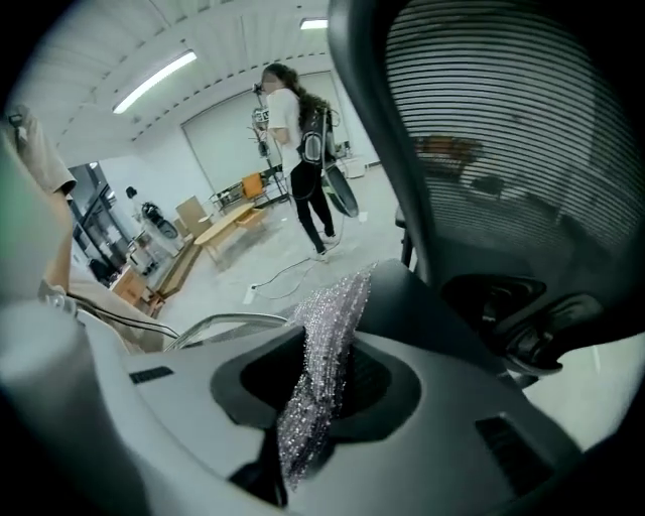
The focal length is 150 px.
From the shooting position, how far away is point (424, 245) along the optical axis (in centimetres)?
14.9

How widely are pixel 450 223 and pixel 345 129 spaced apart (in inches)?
168.82

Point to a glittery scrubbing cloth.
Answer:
(335, 307)

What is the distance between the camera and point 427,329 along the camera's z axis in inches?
4.28

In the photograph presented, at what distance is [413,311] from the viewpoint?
0.124 meters

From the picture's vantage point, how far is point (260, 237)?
215.2cm

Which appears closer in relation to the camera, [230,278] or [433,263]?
[433,263]

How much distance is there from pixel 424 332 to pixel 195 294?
2283mm

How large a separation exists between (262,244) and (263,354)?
2071mm

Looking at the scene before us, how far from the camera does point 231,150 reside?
2.655 metres

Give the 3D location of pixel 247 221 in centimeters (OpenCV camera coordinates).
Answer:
(-93.1, -43.7, 179.6)

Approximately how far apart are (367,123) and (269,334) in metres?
0.164

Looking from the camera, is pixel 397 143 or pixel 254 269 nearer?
pixel 397 143

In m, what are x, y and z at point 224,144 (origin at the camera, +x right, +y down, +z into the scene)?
(-2.106, -2.424, 2.549)

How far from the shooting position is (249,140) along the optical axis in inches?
103.54

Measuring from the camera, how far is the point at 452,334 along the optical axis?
0.318ft

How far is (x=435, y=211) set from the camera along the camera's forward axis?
0.371 ft

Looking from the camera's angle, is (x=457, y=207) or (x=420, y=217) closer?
(x=457, y=207)
